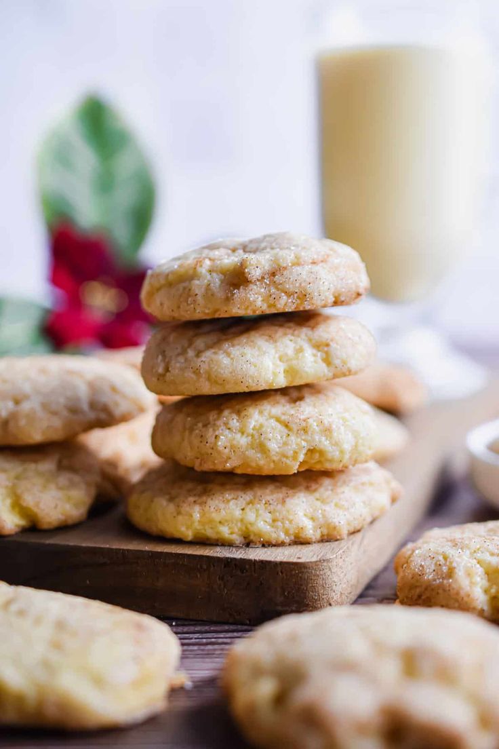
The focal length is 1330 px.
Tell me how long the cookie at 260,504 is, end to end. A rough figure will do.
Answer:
3 inches
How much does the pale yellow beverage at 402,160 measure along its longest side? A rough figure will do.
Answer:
4 inches
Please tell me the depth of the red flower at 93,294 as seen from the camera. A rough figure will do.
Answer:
21 inches
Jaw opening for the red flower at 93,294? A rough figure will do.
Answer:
2 inches
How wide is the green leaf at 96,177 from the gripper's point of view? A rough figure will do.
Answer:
2 inches
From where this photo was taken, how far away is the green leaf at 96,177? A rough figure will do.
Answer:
22 inches
